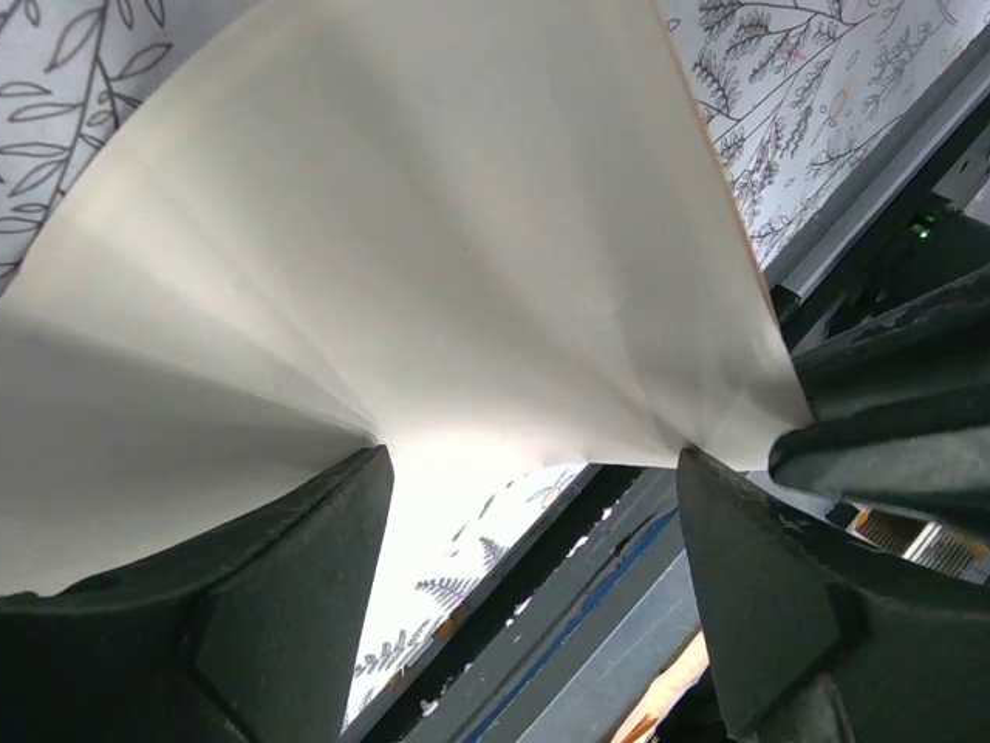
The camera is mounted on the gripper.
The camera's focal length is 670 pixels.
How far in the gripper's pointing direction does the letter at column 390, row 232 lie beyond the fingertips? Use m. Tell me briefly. Roughly 0.013 meters ahead of the tips.
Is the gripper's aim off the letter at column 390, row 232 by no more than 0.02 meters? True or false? false
